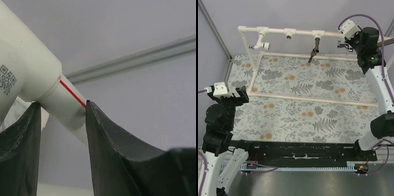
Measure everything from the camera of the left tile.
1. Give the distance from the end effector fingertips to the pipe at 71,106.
0.2 inches
